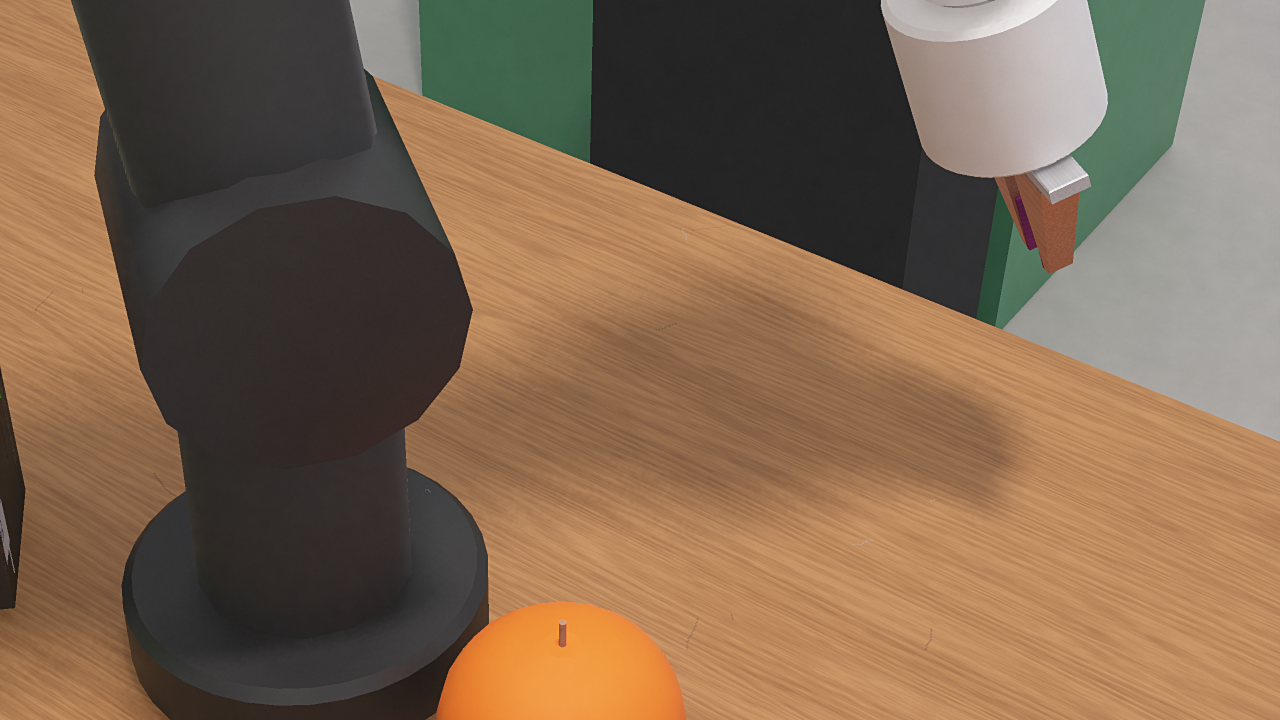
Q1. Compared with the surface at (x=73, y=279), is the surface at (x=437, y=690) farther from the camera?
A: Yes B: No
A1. B

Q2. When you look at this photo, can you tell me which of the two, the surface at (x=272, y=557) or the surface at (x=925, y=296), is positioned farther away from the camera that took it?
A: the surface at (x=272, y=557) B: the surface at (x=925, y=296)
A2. B

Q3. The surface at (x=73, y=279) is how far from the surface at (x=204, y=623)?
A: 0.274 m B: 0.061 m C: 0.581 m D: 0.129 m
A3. A

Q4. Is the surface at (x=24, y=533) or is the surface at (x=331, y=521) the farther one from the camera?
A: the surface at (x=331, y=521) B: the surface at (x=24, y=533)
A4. B

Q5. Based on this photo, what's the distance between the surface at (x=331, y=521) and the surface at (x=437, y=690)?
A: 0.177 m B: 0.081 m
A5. B

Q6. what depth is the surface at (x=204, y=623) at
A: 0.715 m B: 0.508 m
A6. A

